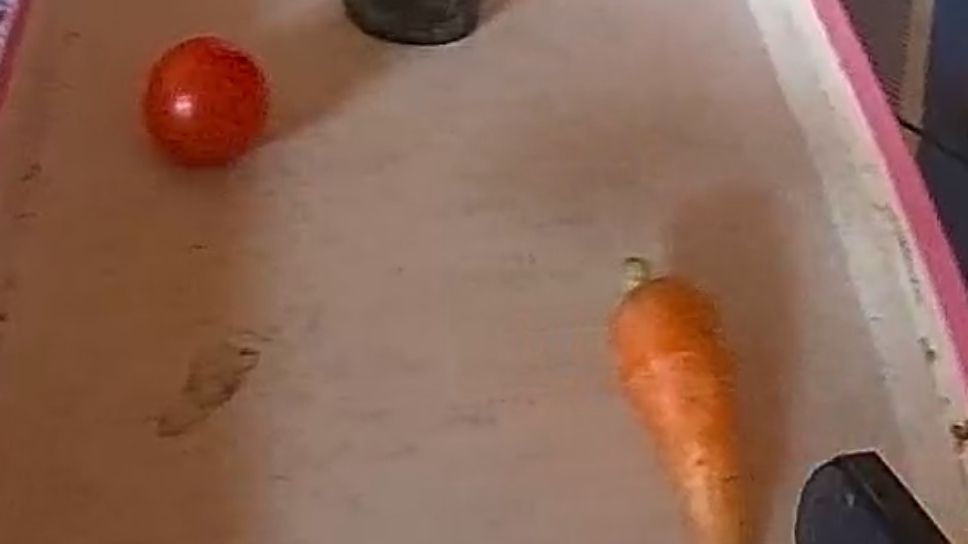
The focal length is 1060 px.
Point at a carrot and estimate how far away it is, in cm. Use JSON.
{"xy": [673, 362], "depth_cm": 17.6}
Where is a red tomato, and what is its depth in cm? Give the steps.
Pixel: (206, 91)
Edges: (205, 36), (205, 165)
Apparent span = 165 − 36 = 129 px
Real span ≈ 2.5 cm
Depth = focal length × real span ÷ apparent span = 1060 × 2.5 ÷ 129 = 20.5 cm
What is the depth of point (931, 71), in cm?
27.4
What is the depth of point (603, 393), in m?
0.189
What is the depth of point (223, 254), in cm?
20.1
